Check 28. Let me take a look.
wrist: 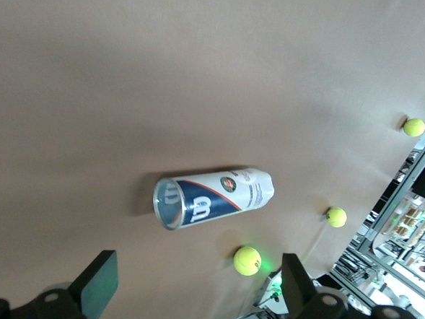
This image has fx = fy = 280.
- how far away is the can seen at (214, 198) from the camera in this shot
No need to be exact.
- Around 40 centimeters.
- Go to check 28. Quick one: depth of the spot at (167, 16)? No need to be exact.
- It's about 31 centimeters away.
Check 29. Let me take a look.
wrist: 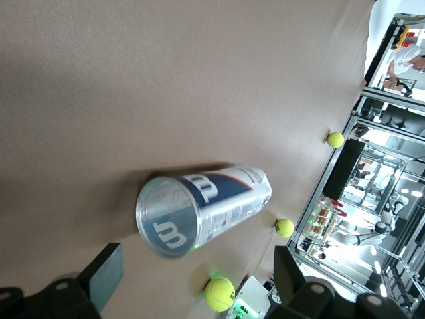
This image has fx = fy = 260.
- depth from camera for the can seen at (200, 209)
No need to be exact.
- Approximately 24 centimeters.
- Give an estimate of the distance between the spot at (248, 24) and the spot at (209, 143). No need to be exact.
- approx 14 centimeters
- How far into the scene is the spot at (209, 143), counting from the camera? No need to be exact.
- Roughly 33 centimeters from the viewpoint.
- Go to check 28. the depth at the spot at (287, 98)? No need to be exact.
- That's 51 centimeters.
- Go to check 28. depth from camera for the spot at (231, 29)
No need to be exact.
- Approximately 37 centimeters.
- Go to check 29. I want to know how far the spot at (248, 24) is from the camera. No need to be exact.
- Approximately 29 centimeters.
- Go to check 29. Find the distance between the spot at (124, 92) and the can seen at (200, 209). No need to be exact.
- The distance is about 12 centimeters.
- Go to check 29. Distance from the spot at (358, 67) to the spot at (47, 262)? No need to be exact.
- Looks like 120 centimeters.
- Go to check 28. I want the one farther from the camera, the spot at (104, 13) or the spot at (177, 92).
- It's the spot at (177, 92).
